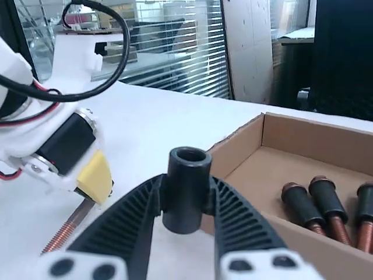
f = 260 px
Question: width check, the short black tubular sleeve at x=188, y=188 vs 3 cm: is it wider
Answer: Nope.

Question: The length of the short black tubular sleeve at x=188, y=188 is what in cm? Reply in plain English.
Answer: It's about 4.1 cm long.

